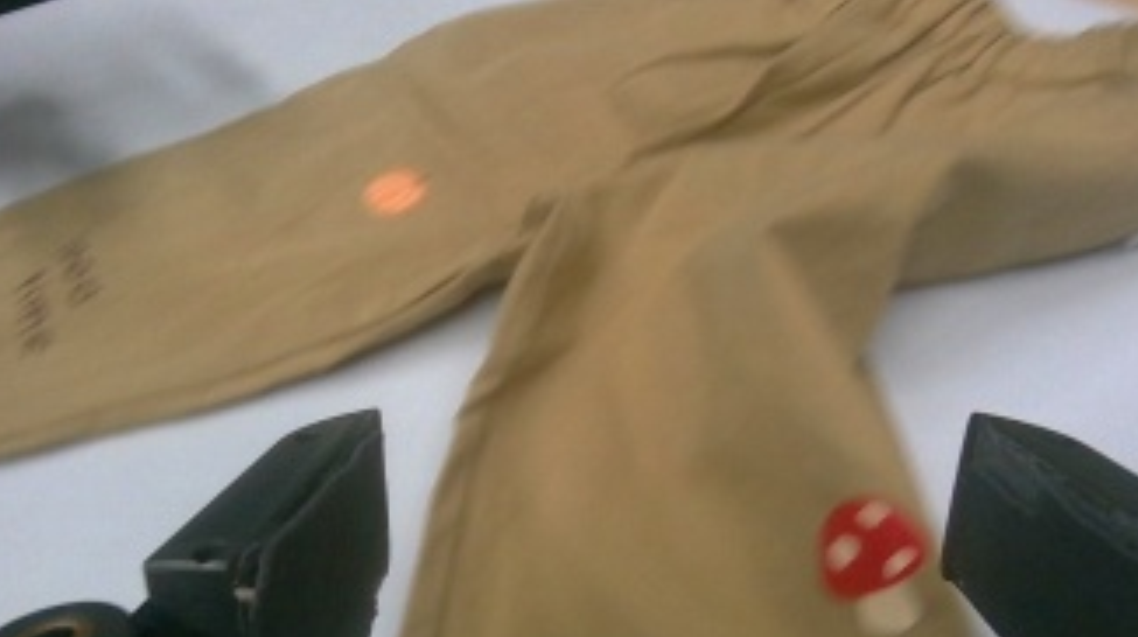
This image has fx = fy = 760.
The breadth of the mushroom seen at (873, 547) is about 2 cm.
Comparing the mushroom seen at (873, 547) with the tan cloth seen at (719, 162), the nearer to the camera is the mushroom.
